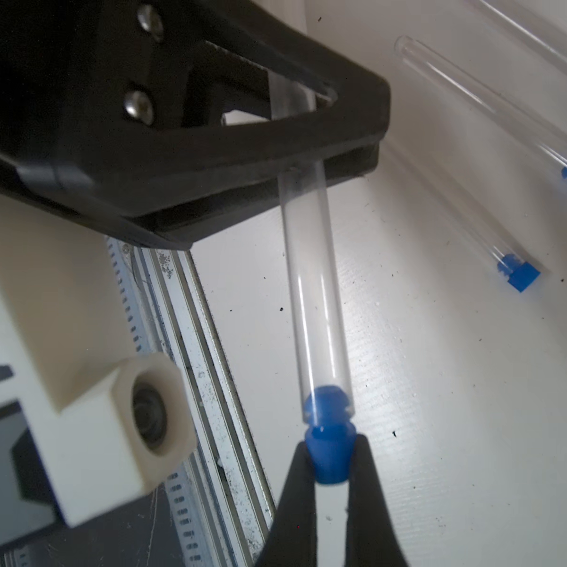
Would the blue stopper at (332,435) have a bigger row number than the test tube at (549,144) in an image array where row 0 is the top?
Answer:
yes
If a robot that mixes up left and right were told to grab the one on the left in this view, which of the blue stopper at (332,435) or the test tube at (549,144) would it grab?
Answer:
the test tube
If a reach ended at the test tube at (549,144) instead of the blue stopper at (332,435), which way must the arm go to fix it, left or right?
Answer:
left
